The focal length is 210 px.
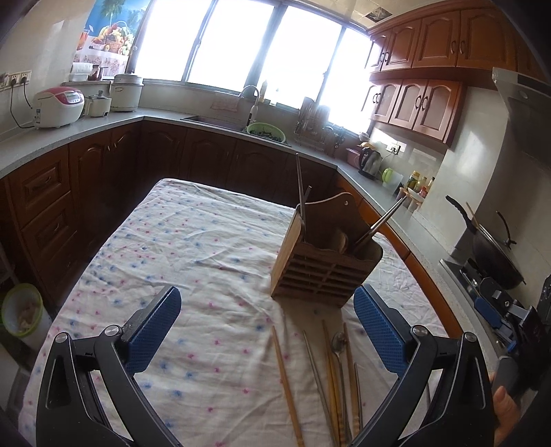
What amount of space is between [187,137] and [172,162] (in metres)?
0.216

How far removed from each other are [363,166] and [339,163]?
198mm

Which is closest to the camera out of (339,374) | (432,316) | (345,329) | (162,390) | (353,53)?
(162,390)

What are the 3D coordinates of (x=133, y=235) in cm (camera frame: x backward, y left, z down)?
(-34.9, 25.1, 1.8)

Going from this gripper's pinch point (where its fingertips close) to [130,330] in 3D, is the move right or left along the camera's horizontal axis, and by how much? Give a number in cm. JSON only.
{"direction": "left", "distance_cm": 5.3}

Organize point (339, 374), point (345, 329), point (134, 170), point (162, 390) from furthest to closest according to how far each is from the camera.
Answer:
point (134, 170), point (345, 329), point (339, 374), point (162, 390)

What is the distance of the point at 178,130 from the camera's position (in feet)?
4.083

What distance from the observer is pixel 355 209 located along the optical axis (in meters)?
0.330

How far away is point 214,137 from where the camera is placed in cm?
129.2

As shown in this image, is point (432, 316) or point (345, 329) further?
point (432, 316)

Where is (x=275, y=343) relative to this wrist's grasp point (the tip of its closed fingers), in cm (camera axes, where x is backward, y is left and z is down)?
(-13.5, -1.4, 13.0)

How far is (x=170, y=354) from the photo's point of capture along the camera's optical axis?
204mm

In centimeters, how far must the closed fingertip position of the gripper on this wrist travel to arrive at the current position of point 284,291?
22.3

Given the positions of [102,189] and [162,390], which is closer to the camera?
[162,390]

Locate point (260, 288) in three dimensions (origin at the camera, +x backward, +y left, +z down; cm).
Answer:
(-34.9, 0.8, 10.6)

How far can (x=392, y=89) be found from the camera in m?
1.203

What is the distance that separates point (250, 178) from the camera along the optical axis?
1.459 m

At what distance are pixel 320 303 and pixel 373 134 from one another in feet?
7.213

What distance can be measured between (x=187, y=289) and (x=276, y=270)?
0.490ft

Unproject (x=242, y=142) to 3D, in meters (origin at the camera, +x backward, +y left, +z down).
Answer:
(-1.325, 0.151, -0.547)

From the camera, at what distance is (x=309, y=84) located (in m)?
1.729

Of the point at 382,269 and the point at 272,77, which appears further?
the point at 272,77

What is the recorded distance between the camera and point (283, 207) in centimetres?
63.0

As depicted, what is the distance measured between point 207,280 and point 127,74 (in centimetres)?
166.5

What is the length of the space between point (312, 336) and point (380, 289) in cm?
25.2

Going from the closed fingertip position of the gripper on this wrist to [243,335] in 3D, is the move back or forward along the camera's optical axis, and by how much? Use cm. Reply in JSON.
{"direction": "forward", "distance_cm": 13.4}

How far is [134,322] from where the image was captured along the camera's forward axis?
0.069 m
